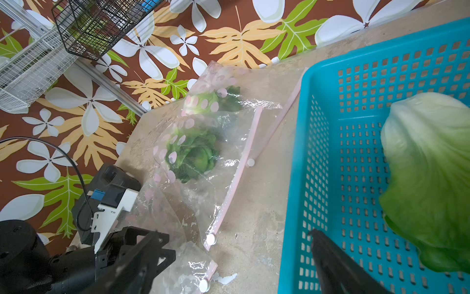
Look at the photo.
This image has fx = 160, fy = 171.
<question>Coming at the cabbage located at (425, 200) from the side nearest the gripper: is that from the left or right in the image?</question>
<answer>Left.</answer>
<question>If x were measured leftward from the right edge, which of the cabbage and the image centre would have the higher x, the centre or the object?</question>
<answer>The centre.</answer>
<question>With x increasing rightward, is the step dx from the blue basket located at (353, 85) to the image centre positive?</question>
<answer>No.</answer>
